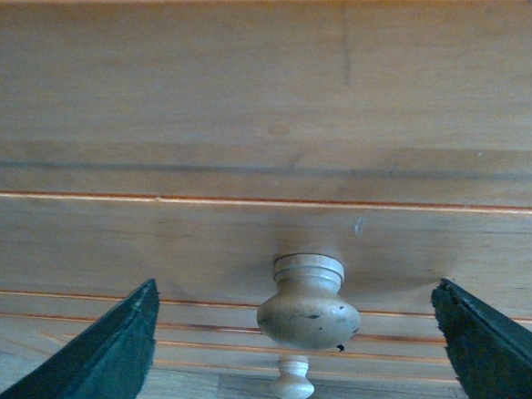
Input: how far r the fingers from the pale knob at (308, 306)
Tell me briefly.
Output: Estimated at 0.02 m.
